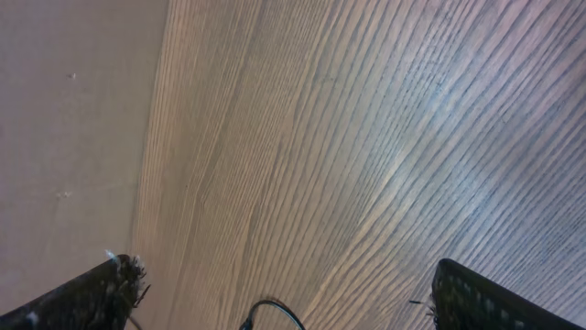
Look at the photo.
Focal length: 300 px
Identify the one closer to the camera: the point at (396, 129) or the point at (65, 63). Reply in plain English.
Closer: the point at (396, 129)
Could you tell me how far apart the point at (354, 212) and the point at (396, 129) really are (inches)? Reply in plain English.
About 3.6 inches.
Work out how far the point at (503, 53) is from the camera's viewpoint. Give it in inches. Reply in plain English.
Somewhere near 8.2 inches.
how far away is the point at (476, 199) from the camera in this shot
Give it in inches. Reply in plain English.
9.2 inches or so.
Report the depth value at the point at (215, 299). Give it in inches. Reply in plain English.
The depth is 18.1 inches.
What depth would a depth sensor at the camera report for the point at (47, 259) (inches)? Reply in plain English.
19.5 inches, roughly.
how far is the point at (47, 259) from the point at (65, 63) in real life
Give it in inches. Reply in plain English.
Roughly 13.3 inches.
